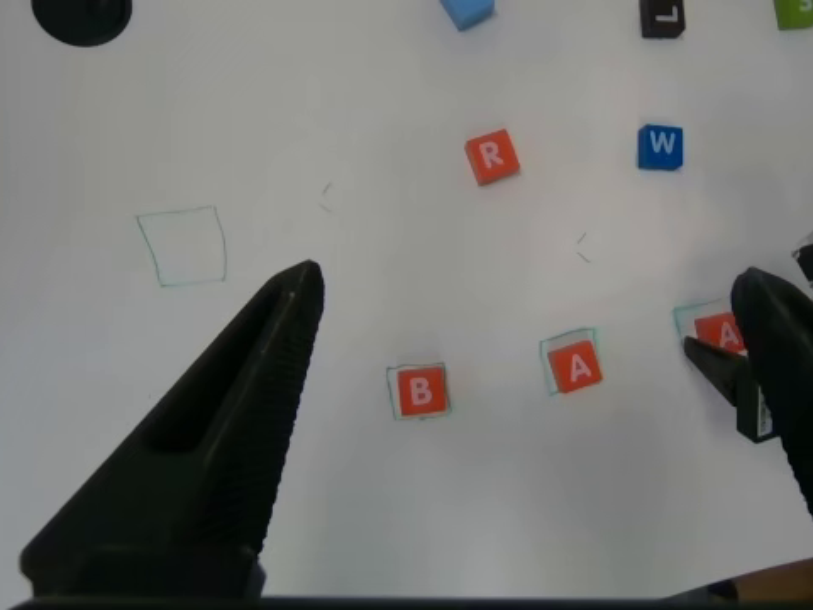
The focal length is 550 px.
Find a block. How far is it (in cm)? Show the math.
Location: (488, 149)
Endpoints: (484, 136), (500, 179)
Span in the image = √((500 - 484)² + (179 - 136)²) = 46 px
Physical span ≈ 3.2 cm
Depth = focal length × physical span / span in the image = 550 × 3.2 / 46 = 38.3 cm
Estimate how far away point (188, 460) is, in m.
0.074
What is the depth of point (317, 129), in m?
0.376
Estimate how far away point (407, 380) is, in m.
0.363
